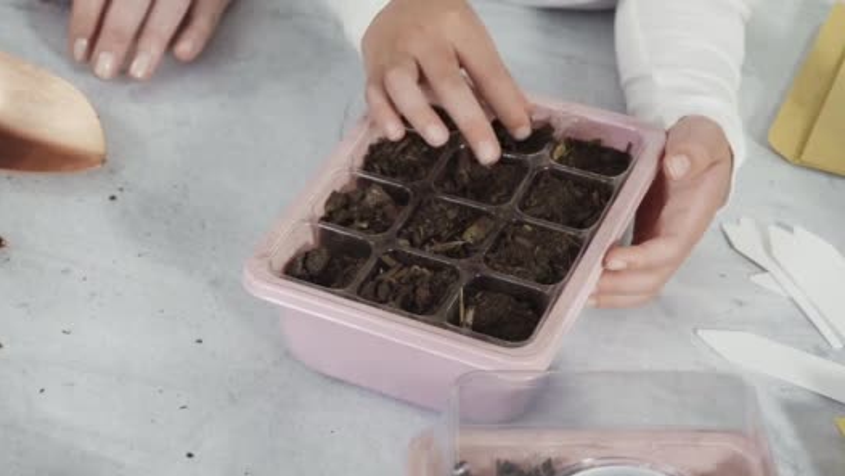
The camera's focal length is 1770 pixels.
From the viewpoint of this photo, the copper scoop @ (26, 116) is 0.892 metres away.
The depth of the white plastic plant marker @ (765, 261) is 0.847 metres.
Along the camera's viewing axis, point (208, 312) is 0.833 metres out.
Relative to the camera, point (151, 140) sits at a depth of 0.919 metres.
The z-distance from the camera to point (434, 134) is 0.818 metres.
The range from the camera to point (280, 52) is 0.973 metres.
The Euclidean distance from the white plastic plant marker @ (765, 261) to point (434, 134) measures 0.173 metres.
The copper scoop @ (26, 116) lies at a distance from point (208, 312) of about 0.149 metres.
